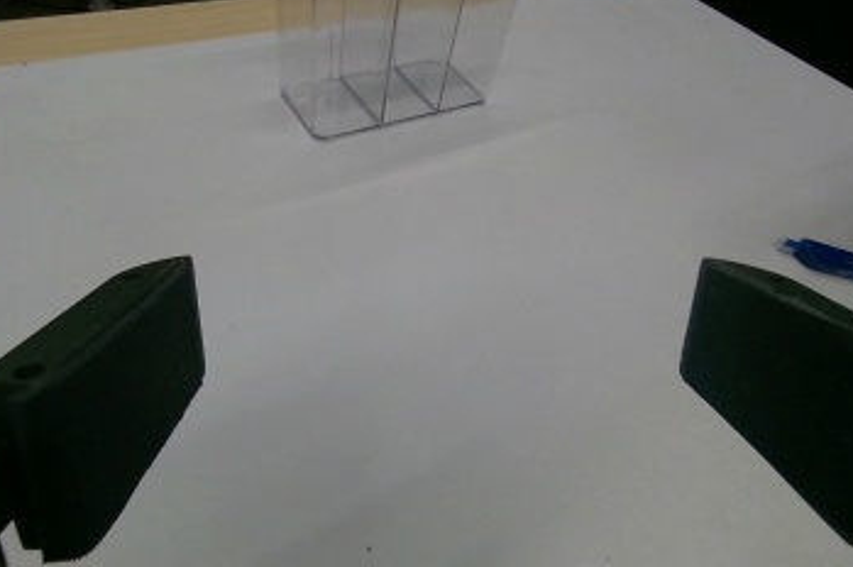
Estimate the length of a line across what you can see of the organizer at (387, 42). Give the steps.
Real size ≈ 13.3 cm
Edges: (282, 59), (497, 59)
Apparent size = 497 − 282 = 215 px
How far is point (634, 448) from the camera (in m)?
0.216
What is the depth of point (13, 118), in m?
0.285
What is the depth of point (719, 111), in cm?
40.2
